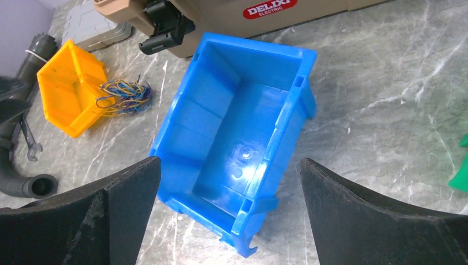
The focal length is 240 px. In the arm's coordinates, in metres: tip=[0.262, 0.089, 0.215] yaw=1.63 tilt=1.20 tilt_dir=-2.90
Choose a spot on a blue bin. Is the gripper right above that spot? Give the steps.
Blue bin: pixel (243, 106)
Spot straight below the gripper: (297, 184)
Offset right in the picture: about -0.078 m
Offset up in the picture: about 0.125 m
Picture right, in the arm's axes = (cos(yaw), sin(yaw)) = (cos(1.63), sin(1.63)) = (-0.059, 0.998)
Picture up, in the arm's axes = (-sin(yaw), cos(yaw)) = (-0.998, -0.059)
Move = offset right * picture right + offset up * picture up = -0.078 * (-0.059, 0.998) + 0.125 * (-0.998, -0.059) = (-0.120, -0.085) m
New position = tip + move = (0.262, 0.089) + (-0.120, -0.085) = (0.142, 0.004) m
Length of the move = sqrt((-0.120)^2 + (-0.085)^2) = 0.147 m
Lined up (within 0.02 m)? 0.147 >= 0.02, so no
